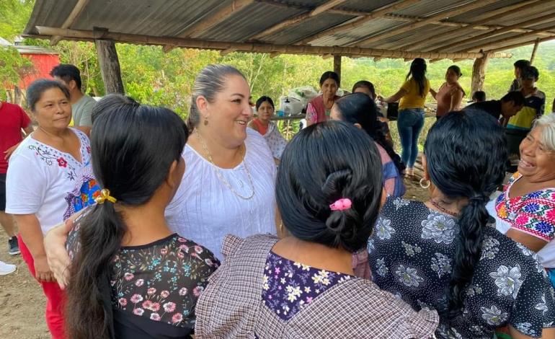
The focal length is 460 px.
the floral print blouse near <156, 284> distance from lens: 1138 millimeters.
